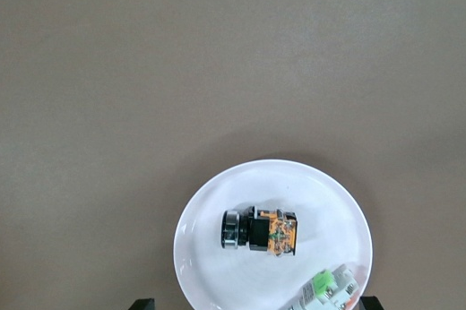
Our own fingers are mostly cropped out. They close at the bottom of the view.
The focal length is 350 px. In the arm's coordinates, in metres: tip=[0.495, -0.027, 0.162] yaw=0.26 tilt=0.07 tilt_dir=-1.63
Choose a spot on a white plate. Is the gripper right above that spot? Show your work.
White plate: pixel (238, 288)
Spot straight below the gripper: (269, 216)
Offset right in the picture ≈ -0.033 m
Offset up in the picture ≈ -0.081 m
Picture right, in the arm's axes = (cos(yaw), sin(yaw)) = (cos(0.26), sin(0.26)) = (0.966, 0.257)
Picture up, in the arm's axes = (-sin(yaw), cos(yaw)) = (-0.257, 0.966)
Move = offset right · picture right + offset up · picture up = -0.033 · (0.966, 0.257) + (-0.081) · (-0.257, 0.966) = (-0.011, -0.087) m
Target = tip + move = (0.495, -0.027) + (-0.011, -0.087) = (0.484, -0.114) m
Length of the move = √((-0.011)² + (-0.087)²) = 0.088 m
Lined up (within 0.02 m)? 0.088 ≥ 0.02, so no
